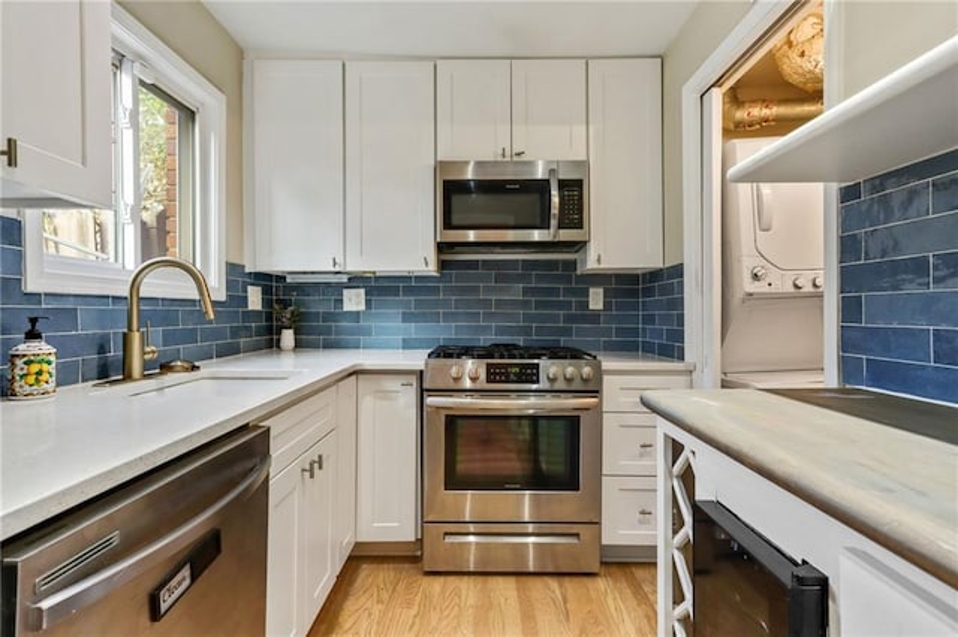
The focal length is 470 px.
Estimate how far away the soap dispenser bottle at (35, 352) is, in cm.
113.2
